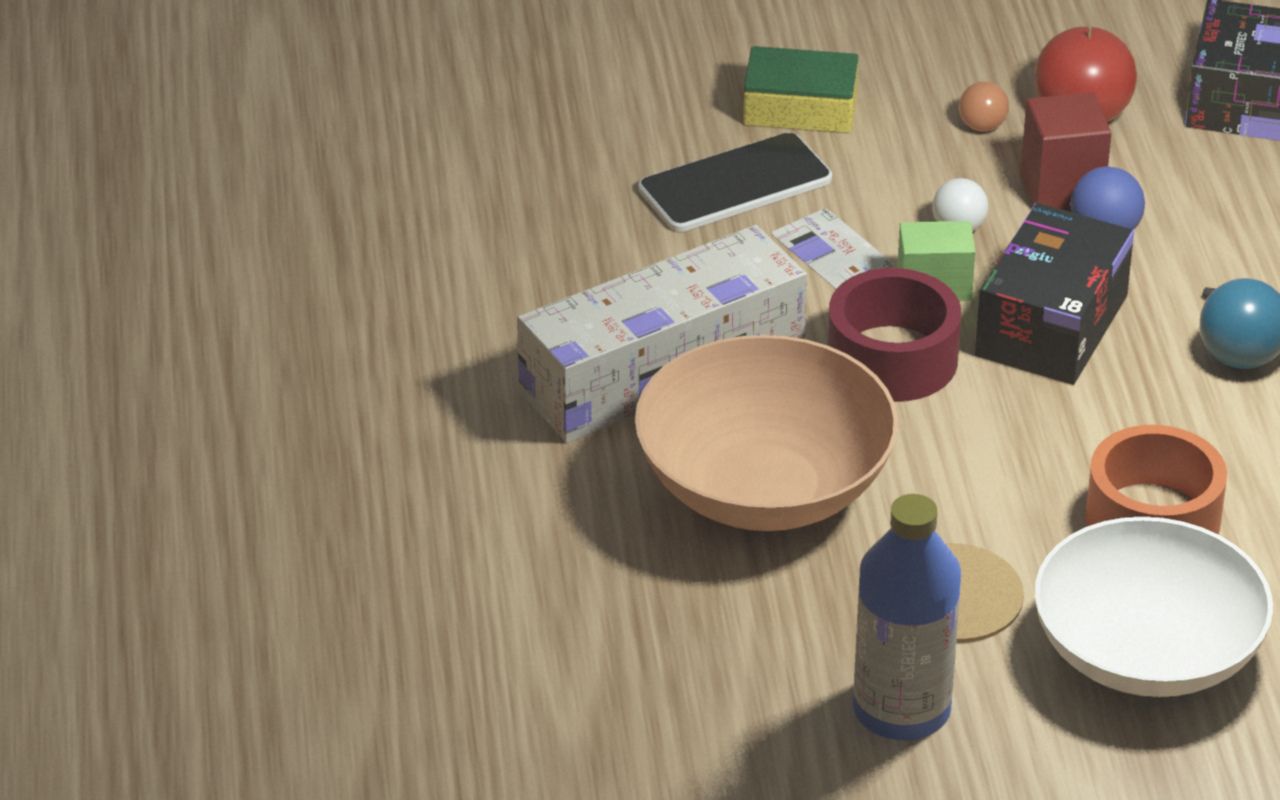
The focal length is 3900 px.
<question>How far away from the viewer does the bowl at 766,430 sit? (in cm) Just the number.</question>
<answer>282</answer>
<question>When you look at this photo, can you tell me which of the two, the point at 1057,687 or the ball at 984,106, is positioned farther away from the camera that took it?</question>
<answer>ball at 984,106</answer>
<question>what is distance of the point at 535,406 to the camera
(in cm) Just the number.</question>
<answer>284</answer>
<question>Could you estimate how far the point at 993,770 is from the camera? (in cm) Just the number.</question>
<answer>257</answer>
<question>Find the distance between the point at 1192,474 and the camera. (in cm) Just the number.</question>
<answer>276</answer>
